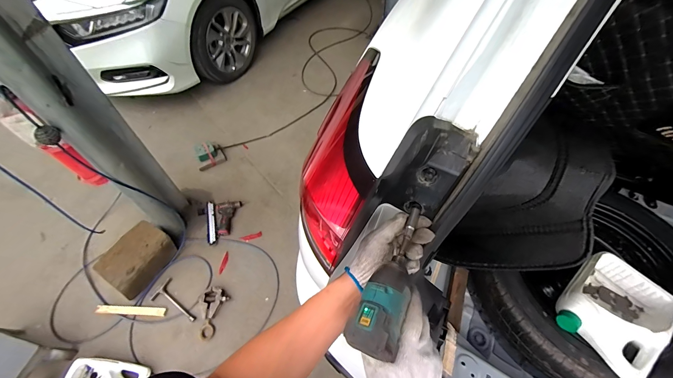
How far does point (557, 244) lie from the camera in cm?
53.2

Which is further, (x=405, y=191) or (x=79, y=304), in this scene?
(x=79, y=304)

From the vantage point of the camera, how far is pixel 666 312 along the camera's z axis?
77.1 cm

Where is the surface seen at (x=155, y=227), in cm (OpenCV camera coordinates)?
(-90.0, 19.1, 141.0)

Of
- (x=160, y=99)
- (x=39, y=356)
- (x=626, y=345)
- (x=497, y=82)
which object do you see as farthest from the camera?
(x=160, y=99)

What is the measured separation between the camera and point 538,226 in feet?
1.842

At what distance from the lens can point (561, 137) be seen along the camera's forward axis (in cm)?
52.8

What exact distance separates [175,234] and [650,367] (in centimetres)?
187.9

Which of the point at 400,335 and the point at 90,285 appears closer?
the point at 400,335

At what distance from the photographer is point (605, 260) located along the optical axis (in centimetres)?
84.6

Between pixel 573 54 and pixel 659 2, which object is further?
pixel 659 2

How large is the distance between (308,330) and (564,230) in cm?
49.4

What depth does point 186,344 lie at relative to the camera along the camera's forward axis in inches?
50.86

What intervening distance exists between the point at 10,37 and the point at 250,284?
47.76 inches

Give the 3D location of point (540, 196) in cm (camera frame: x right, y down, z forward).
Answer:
(38.1, 1.5, 53.1)

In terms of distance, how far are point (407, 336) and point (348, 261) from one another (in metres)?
0.134

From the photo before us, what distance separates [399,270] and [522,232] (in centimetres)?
38.0

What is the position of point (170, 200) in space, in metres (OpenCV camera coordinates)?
(-0.897, 0.065, 1.537)

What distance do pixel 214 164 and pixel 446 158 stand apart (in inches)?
68.80

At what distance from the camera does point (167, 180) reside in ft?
4.730

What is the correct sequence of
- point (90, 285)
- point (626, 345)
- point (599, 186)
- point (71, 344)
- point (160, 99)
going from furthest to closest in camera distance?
point (160, 99) > point (90, 285) > point (71, 344) > point (626, 345) > point (599, 186)

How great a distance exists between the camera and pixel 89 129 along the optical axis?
3.413 ft

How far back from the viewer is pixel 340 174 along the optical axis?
407mm
